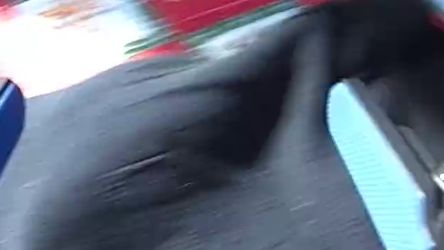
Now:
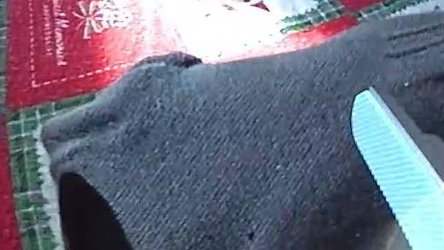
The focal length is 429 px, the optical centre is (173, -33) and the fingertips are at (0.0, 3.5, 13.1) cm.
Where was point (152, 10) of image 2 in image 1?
[14, 44]
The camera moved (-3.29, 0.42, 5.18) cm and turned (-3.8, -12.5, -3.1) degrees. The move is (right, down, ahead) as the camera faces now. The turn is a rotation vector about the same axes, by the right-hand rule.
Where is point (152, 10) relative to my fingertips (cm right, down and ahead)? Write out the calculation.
Match in image 1: (14, 44)
Lens distortion: too large to triangulate
Depth by eye ~ 22.4 cm
Right of the camera = (x - centre x) * depth / focal length = (152 - 173) * 22.4 / 429 = -1.1 cm
Down from the camera = (y - centre y) * depth / focal length = (10 - (-33)) * 22.4 / 429 = 2.2 cm
Offset = (right, down, depth) - fingertips = (-1.1, 2.2, 22.4) - (0.0, 3.5, 13.1) = (-1.1, -1.3, 9.3) cm
If I closed now, would that point be between the fingertips? no
